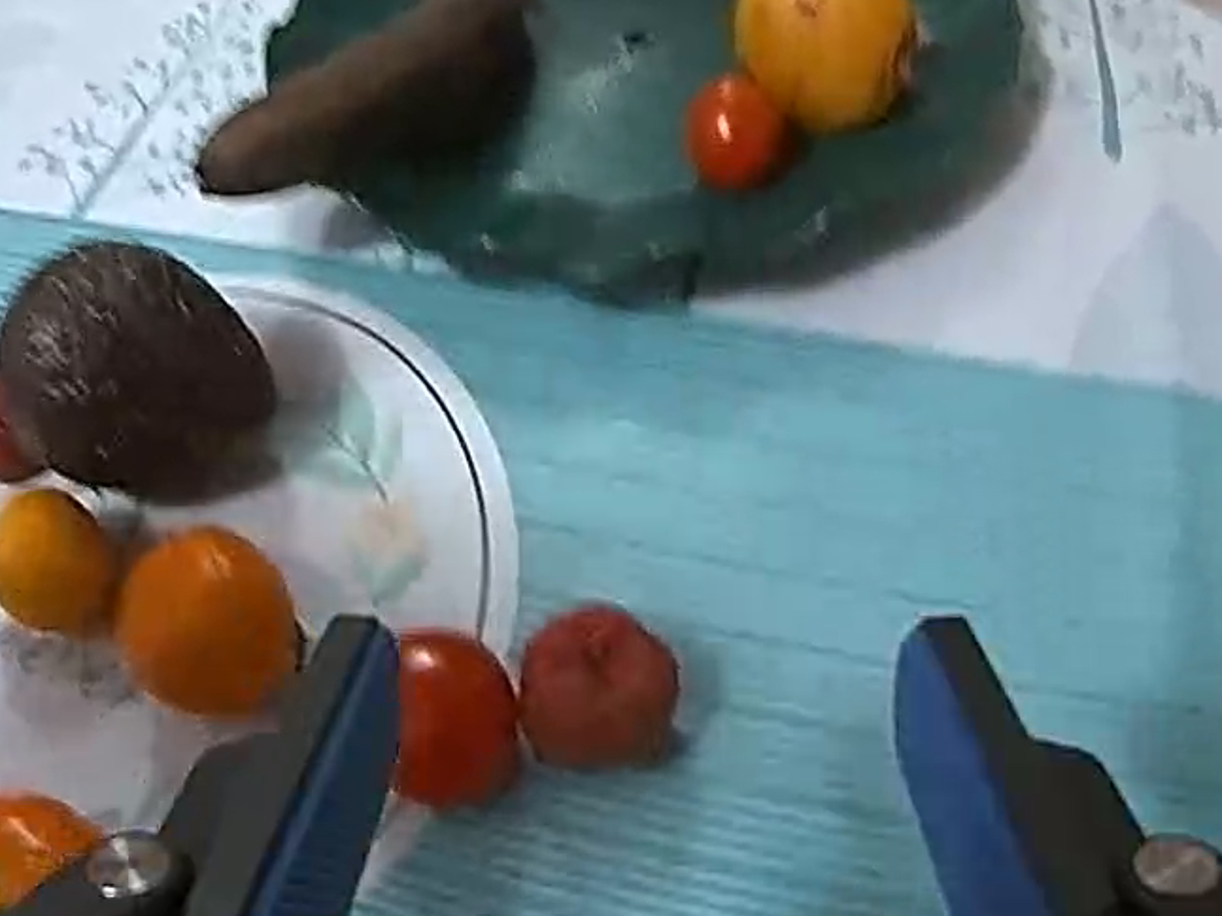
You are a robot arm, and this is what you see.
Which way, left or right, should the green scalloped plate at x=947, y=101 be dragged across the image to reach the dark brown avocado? left
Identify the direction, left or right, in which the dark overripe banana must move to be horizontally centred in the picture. right
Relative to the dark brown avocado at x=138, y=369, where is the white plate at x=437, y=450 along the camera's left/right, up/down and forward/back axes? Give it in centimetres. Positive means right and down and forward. (6.4, 2.0, 3.4)
